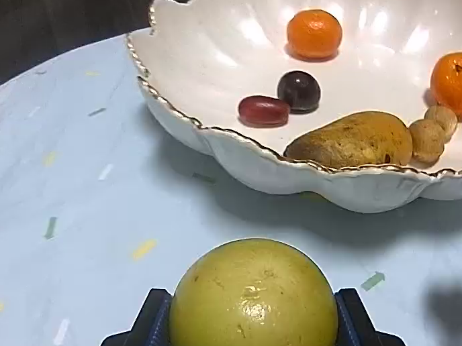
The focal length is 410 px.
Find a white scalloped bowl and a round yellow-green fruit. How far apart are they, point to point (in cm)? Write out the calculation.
White scalloped bowl: at (209, 51), depth ~ 30.7 cm
Round yellow-green fruit: at (254, 317), depth ~ 9.1 cm
Offset in the image plane ~ 14.3 cm
Depth offset = 30.7 - 9.1 = 21.6 cm
Straight-line distance = sqrt(offset in the image plane**2 + depth offset**2) = sqrt(14.3**2 + 21.6**2) = 25.9 cm
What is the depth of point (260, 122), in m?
0.26
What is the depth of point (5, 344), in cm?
17.0
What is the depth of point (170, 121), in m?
0.20
